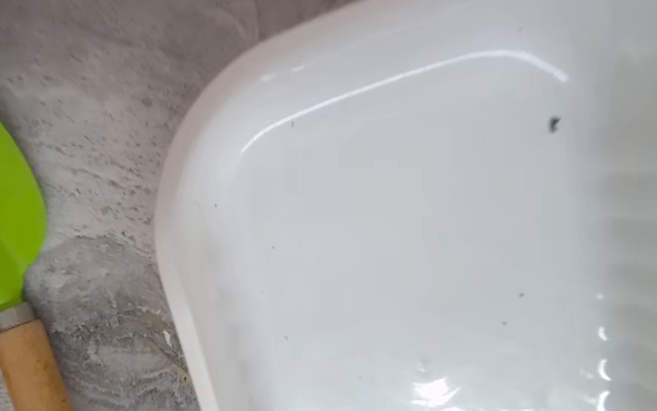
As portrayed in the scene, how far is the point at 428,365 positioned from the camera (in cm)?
21.5

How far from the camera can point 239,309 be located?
198mm

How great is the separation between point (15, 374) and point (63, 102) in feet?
0.34

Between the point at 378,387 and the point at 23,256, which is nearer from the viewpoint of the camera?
the point at 23,256

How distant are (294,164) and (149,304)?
3.13 inches

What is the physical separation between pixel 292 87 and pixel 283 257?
5.9cm

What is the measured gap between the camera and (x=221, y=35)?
0.19 meters

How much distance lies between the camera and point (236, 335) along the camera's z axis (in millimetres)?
197

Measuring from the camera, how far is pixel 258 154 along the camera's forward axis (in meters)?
0.20

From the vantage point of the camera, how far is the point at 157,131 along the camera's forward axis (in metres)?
0.19

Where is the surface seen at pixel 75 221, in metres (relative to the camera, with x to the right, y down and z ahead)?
(-0.102, 0.005, 0.189)

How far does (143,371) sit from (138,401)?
0.047 ft

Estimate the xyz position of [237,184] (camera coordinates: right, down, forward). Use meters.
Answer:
(-0.036, -0.007, 0.194)

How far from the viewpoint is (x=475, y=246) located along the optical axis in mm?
212

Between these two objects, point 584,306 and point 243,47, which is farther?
point 584,306

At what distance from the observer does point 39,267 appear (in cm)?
18.8

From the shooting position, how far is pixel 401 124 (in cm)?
20.2

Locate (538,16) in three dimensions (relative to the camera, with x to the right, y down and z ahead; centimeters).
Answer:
(6.5, -5.6, 20.4)

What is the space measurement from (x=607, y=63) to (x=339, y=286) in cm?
11.3

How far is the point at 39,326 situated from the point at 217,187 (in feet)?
0.30
